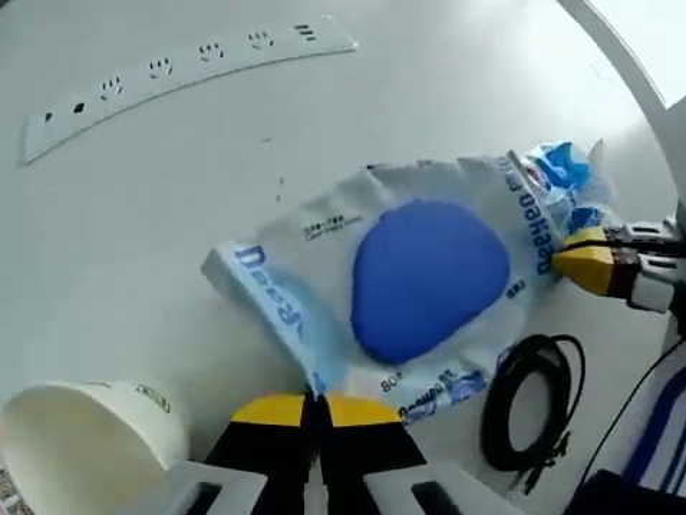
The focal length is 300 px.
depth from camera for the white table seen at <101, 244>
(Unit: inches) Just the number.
5.6

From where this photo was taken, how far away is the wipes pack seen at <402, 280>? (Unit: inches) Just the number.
5.6

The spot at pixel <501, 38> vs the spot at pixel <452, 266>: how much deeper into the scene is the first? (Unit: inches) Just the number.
4.8

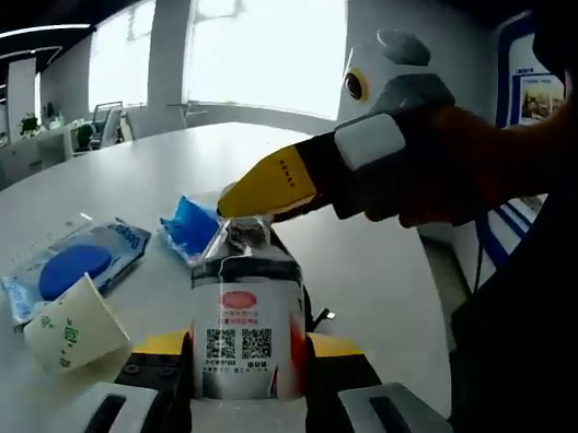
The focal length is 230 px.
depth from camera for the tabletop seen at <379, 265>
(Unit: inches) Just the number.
13.2

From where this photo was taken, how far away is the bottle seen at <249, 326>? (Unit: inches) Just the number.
3.1

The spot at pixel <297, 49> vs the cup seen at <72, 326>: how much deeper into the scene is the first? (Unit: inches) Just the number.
61.8

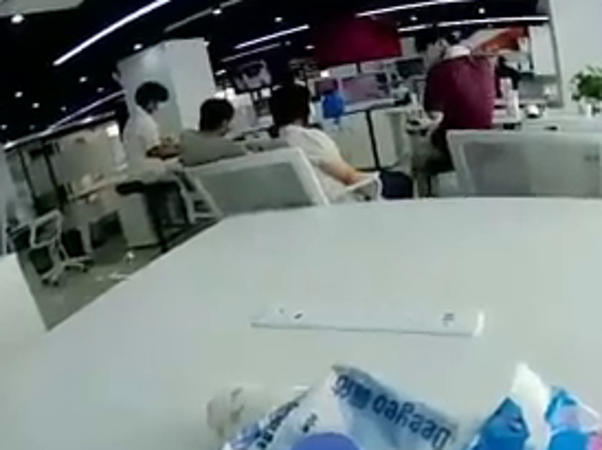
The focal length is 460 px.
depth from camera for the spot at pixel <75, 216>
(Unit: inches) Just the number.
177.1

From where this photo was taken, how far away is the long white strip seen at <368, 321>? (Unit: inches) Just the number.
22.7

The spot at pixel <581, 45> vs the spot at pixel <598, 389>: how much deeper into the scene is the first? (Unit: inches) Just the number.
153.6

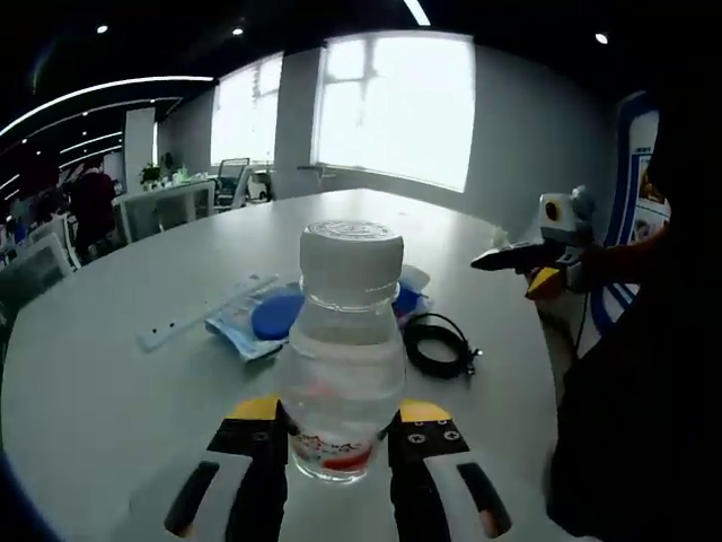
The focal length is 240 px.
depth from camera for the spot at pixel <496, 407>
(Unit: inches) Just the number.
9.5

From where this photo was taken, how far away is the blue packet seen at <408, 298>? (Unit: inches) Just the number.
15.8

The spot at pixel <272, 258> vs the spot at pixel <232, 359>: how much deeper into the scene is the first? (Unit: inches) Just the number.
10.3

